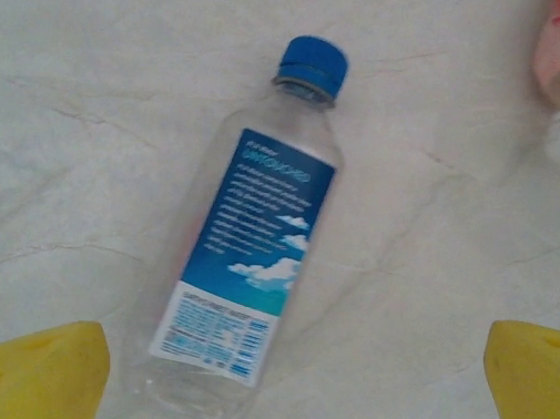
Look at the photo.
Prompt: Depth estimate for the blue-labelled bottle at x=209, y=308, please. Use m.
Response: 0.158

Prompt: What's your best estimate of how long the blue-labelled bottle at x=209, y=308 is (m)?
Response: 0.161

